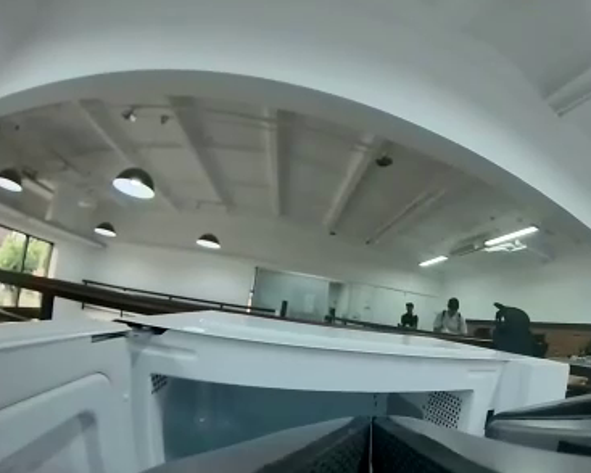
<question>Compute the depth of the spot at pixel (252,423) in camera coordinates. (in cm) Just the number.</question>
<answer>35.5</answer>
<question>From where this photo was taken, how far away is the spot at pixel (293,412)? (in cm) Just the number.</question>
<answer>36.4</answer>
<question>what is distance of the spot at pixel (252,393) to the camera
(in cm) Just the number.</question>
<answer>37.4</answer>
<question>Quick one: the spot at pixel (177,364) or the spot at pixel (580,193), which is farther out from the camera?</question>
<answer>spot at pixel (580,193)</answer>
<question>What's the z-distance of the spot at pixel (425,374) from the camera? (in cm) Just the number.</question>
<answer>16.1</answer>
<question>What's the camera's distance to the spot at pixel (174,359)? (in cm) Just the number.</question>
<answer>15.4</answer>
